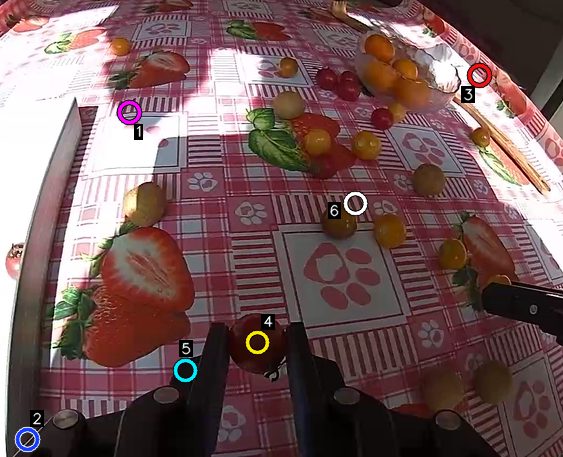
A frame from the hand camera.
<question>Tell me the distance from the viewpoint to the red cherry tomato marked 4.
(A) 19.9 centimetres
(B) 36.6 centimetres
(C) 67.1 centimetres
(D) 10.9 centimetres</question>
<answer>D</answer>
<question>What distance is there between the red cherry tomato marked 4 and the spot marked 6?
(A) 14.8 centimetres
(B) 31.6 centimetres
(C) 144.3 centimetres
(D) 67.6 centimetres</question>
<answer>A</answer>
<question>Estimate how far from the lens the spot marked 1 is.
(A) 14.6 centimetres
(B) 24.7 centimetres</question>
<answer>B</answer>
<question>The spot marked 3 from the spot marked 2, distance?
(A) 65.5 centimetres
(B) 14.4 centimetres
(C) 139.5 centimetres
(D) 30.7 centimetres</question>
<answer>A</answer>
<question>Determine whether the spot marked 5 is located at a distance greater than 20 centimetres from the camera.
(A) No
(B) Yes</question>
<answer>A</answer>
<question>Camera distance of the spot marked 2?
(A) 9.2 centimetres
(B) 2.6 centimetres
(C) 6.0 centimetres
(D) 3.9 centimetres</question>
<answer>A</answer>
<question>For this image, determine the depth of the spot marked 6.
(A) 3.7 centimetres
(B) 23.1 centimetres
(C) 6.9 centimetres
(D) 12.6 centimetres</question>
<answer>B</answer>
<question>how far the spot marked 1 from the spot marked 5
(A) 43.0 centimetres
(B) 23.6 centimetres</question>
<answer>B</answer>
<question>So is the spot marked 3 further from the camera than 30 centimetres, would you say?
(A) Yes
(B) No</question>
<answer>A</answer>
